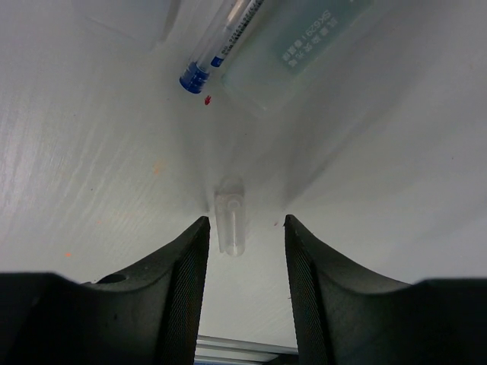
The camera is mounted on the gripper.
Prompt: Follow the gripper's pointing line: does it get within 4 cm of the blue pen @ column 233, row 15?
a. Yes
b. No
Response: b

